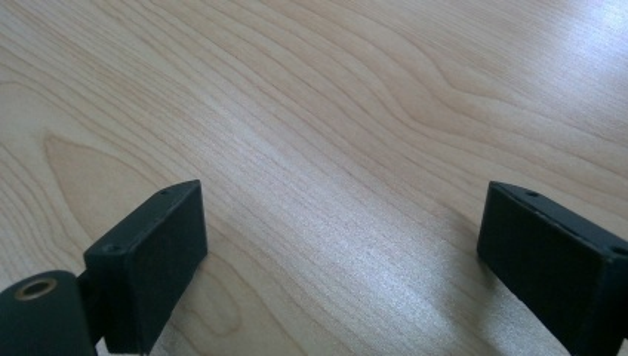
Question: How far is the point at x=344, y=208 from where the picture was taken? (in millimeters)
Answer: 107

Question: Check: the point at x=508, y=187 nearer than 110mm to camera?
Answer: yes

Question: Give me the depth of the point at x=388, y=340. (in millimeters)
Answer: 89

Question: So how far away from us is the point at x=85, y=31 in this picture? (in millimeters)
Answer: 149

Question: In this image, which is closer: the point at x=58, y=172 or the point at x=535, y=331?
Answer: point at x=535, y=331

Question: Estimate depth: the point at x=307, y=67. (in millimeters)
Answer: 137

